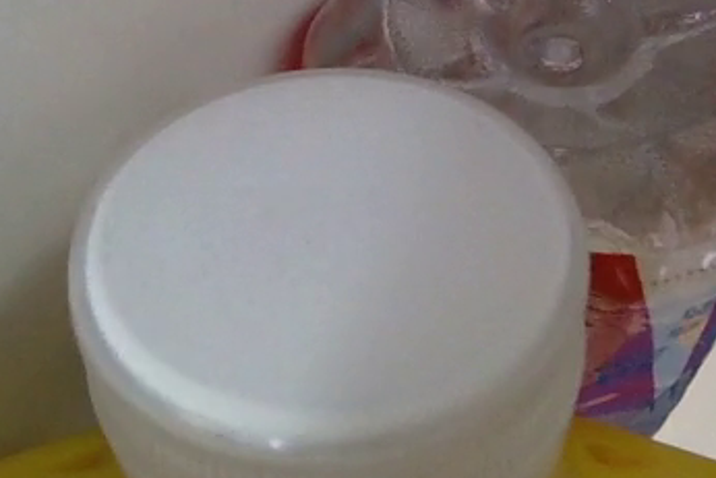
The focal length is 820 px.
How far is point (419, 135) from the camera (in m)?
0.069
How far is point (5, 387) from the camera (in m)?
0.078
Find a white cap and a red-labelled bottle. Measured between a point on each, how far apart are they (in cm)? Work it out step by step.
White cap: at (327, 278), depth ≈ 5.9 cm
Red-labelled bottle: at (580, 52), depth ≈ 9.1 cm
Difference in the image plane ≈ 3.5 cm
Depth difference = 9.1 − 5.9 = 3.2 cm
Total distance = √(difference in the image plane² + depth difference²) = √(3.5² + 3.2²) = 4.7 cm
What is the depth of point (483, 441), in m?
0.055
